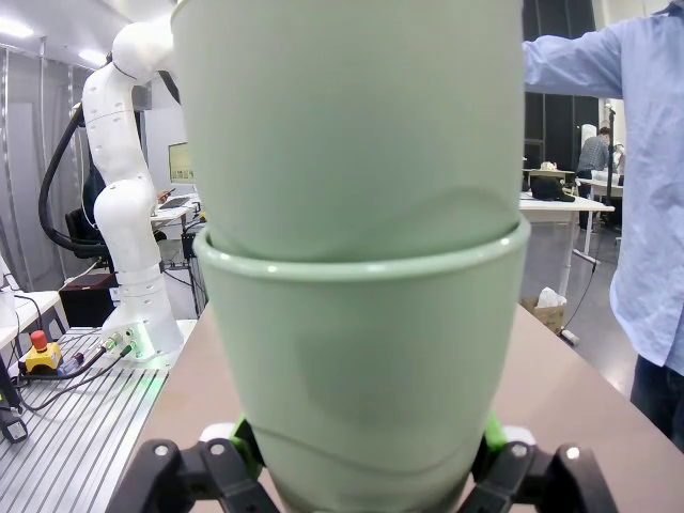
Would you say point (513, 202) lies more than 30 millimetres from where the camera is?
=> Yes.
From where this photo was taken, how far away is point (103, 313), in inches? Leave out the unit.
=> 86.1
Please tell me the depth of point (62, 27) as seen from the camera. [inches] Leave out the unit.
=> 103.2
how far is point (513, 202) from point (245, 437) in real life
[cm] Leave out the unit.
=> 9.3
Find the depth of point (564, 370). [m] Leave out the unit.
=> 0.460
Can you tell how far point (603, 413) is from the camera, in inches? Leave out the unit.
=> 14.3
